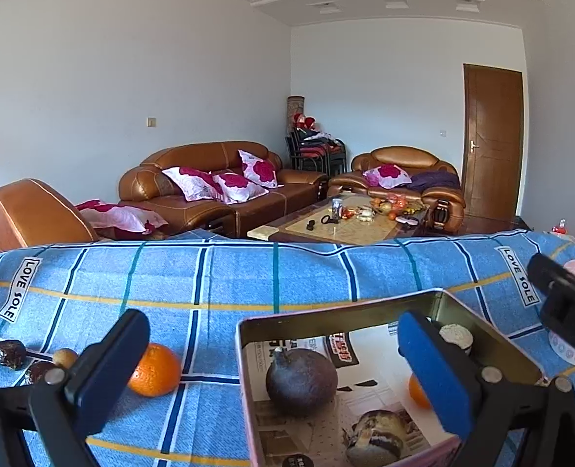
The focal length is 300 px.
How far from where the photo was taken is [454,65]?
124.17 inches

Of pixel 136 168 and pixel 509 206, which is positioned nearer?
pixel 136 168

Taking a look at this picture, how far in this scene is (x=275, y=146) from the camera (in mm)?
4110

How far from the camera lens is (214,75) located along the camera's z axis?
2.918 meters

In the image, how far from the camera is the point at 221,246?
0.328m

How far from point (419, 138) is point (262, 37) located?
2561mm

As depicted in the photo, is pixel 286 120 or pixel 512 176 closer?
pixel 512 176

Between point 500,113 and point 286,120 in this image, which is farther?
point 286,120

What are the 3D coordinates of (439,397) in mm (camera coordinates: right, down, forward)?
(47, 50, 73)

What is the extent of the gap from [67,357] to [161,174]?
2.243 m

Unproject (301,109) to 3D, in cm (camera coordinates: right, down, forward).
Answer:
(22.2, -188.2, 427.7)

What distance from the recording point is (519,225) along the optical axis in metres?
3.128

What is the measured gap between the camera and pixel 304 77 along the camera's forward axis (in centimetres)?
413.8

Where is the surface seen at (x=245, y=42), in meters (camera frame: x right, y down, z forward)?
(-0.504, -2.431, 3.237)

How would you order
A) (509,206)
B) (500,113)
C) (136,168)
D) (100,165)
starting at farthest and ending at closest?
(509,206)
(500,113)
(136,168)
(100,165)

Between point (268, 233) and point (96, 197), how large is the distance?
5.076 ft

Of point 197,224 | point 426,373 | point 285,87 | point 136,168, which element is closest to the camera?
point 426,373

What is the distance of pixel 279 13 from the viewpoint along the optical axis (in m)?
3.491

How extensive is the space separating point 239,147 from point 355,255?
302.5cm

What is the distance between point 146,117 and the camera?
2.326 meters

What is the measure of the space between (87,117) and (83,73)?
37.5 centimetres

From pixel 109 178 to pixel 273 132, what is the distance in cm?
250.5

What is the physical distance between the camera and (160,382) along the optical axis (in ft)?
0.608
